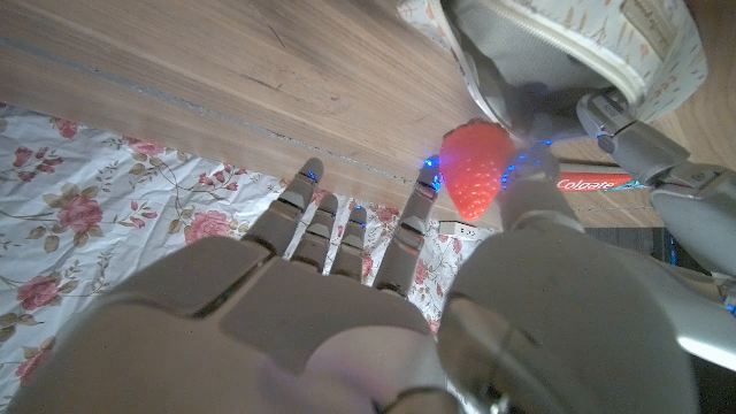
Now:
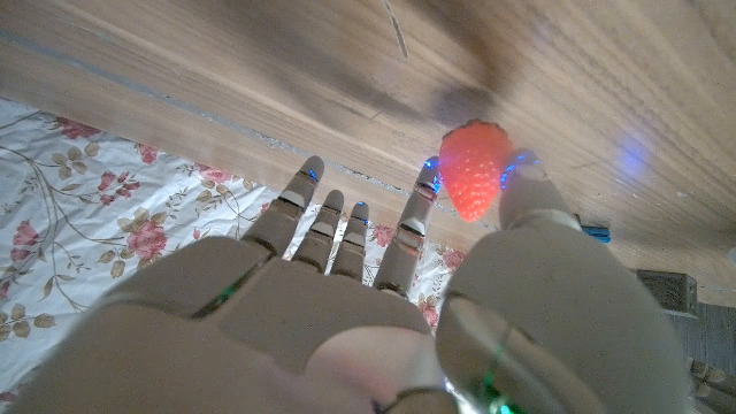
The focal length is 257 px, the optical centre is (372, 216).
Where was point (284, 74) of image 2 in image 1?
[204, 55]
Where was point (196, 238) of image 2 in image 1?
[134, 210]
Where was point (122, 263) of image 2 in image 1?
[56, 238]
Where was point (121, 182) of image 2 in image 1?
[40, 158]
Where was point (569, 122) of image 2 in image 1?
[395, 90]
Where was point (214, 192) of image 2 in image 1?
[147, 165]
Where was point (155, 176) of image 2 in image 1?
[80, 151]
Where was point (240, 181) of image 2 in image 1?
[174, 153]
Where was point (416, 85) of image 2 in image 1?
[298, 66]
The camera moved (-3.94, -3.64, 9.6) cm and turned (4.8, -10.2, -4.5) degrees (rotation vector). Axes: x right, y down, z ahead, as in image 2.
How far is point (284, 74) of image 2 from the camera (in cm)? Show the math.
Match in image 1: (204, 55)
Lens distortion: small, but non-square pixels can throw off triangulation
Depth by eye: about 16.7 cm
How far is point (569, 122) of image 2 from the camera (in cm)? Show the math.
Match in image 1: (395, 90)
Lens distortion: small, but non-square pixels can throw off triangulation
Depth by eye: about 14.5 cm
